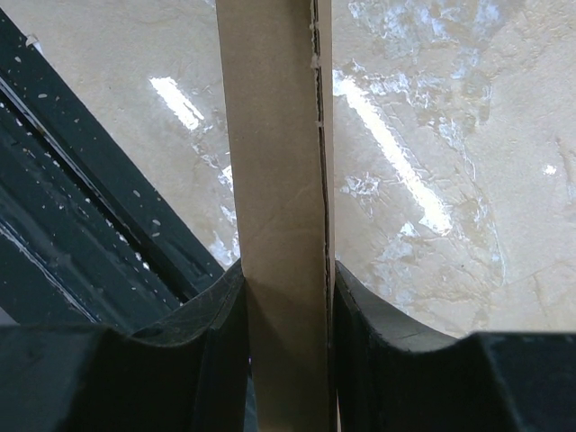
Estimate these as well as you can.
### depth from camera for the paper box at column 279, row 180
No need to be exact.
~4 inches.

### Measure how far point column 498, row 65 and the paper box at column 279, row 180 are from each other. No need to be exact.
~8 inches.

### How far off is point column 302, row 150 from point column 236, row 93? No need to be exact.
~1 inch.

